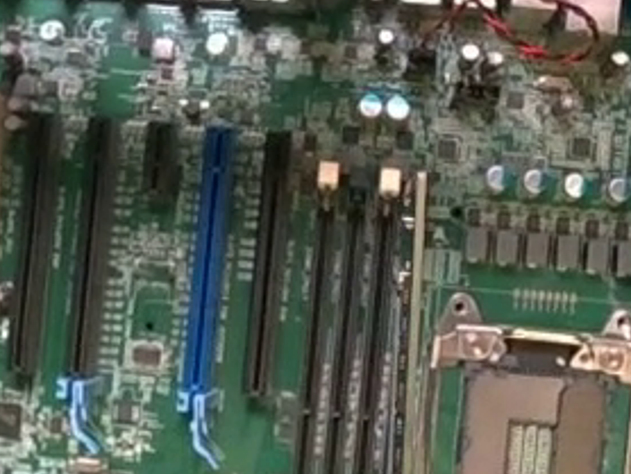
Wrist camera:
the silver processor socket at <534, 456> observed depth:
30.3 cm
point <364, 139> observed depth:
31.4 cm
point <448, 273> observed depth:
31.0 cm
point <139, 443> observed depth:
31.0 cm
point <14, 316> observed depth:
30.5 cm
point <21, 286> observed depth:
30.6 cm
